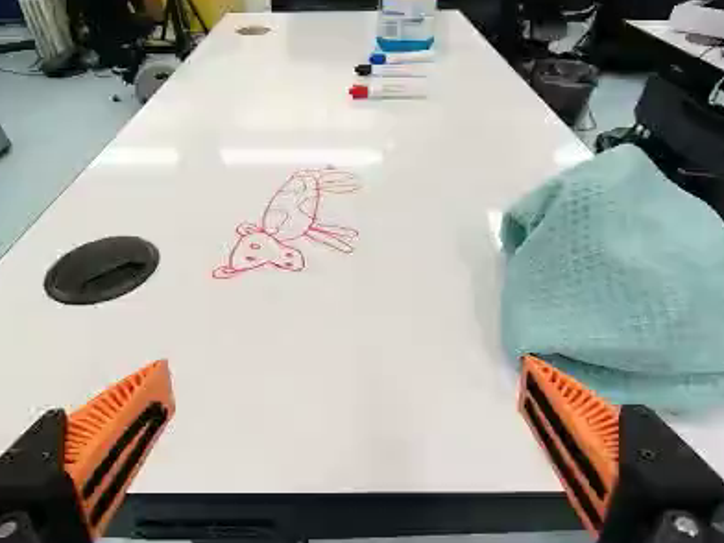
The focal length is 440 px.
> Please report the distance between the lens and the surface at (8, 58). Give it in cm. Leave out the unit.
352.0
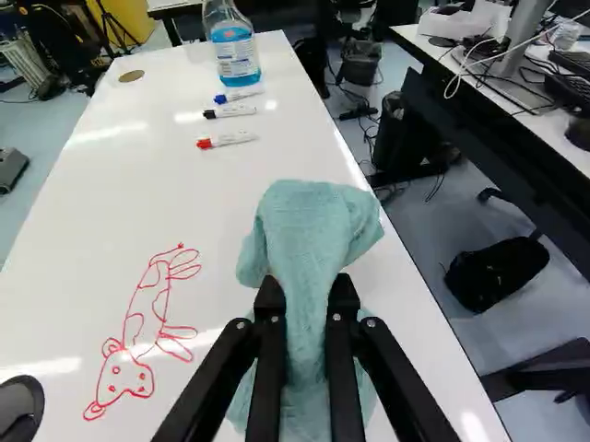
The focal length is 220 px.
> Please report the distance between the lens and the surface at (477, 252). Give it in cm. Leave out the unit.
92.5
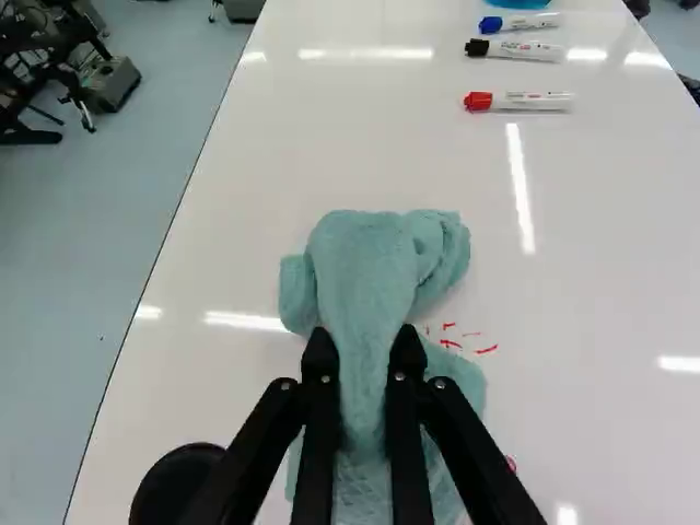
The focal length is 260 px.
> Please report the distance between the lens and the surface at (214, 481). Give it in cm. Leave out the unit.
8.6
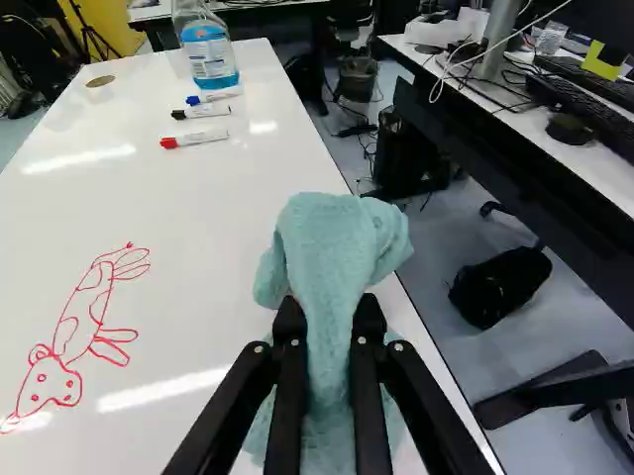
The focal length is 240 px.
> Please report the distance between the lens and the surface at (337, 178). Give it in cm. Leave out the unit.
38.4
